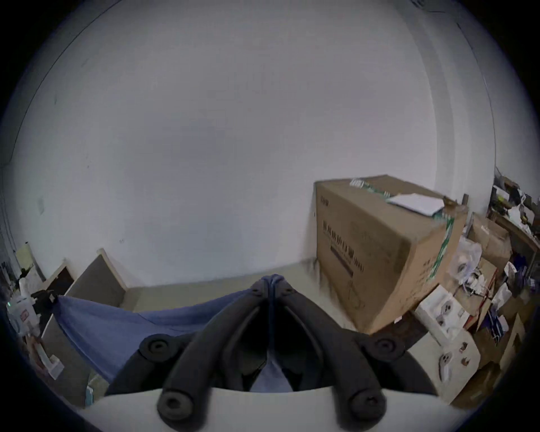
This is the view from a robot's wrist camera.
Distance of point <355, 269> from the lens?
546mm
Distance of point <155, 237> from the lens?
782mm
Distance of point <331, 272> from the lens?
790mm
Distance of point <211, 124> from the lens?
629mm
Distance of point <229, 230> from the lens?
849mm
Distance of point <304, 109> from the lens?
663mm
